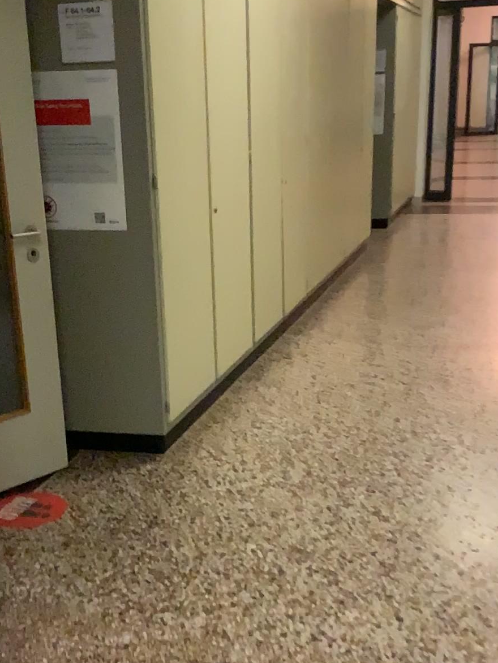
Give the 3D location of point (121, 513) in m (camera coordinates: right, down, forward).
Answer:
(-0.47, 0.67, 3.26)

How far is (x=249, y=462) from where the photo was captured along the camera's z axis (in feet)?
12.1

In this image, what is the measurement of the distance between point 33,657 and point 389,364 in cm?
294

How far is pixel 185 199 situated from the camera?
3753 millimetres

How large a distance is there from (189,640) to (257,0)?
10.9 feet

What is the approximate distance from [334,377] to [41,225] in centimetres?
193

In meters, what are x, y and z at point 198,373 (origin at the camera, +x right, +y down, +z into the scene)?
(-0.23, 0.19, 4.12)

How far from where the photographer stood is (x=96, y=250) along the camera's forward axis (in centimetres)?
357

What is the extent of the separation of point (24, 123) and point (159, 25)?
0.65 m

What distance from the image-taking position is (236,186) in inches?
175

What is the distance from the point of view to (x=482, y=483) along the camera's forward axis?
348 centimetres

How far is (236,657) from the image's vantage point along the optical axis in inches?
95.0

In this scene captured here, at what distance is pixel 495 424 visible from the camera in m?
4.07

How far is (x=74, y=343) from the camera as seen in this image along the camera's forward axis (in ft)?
12.1

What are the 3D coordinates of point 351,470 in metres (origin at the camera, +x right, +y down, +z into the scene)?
(0.41, 0.56, 3.62)

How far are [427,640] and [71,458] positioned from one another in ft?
5.91

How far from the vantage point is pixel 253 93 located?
15.2 ft
